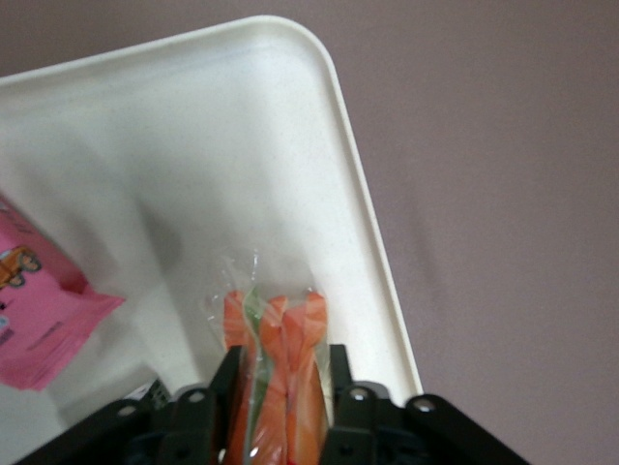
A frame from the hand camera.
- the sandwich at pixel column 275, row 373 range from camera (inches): 6
